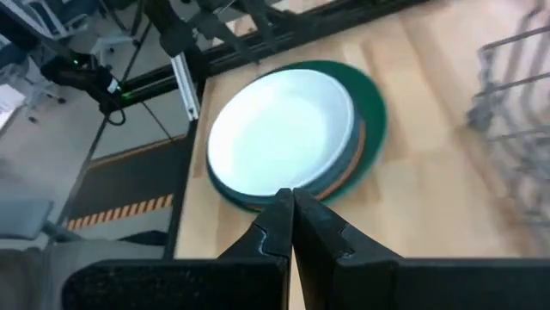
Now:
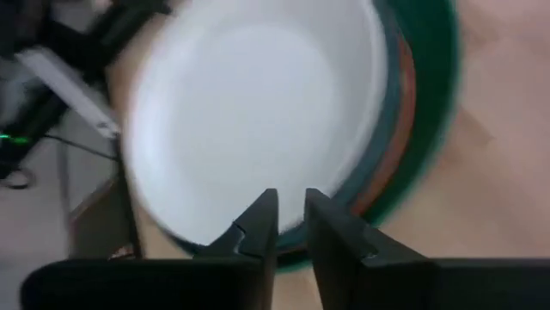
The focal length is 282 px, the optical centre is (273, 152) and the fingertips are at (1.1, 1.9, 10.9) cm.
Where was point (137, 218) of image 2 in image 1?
[192, 161]
